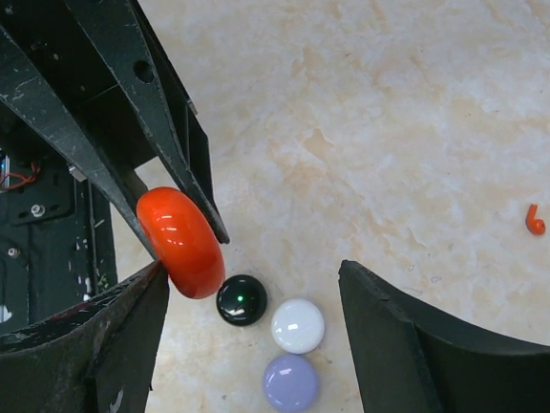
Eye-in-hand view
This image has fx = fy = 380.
I need the width of the red disc.
23 mm

What would the red disc measure tip to tip?
48 mm

The orange earbud at pixel (x=536, y=226) or the red disc, farther from camera?
the orange earbud

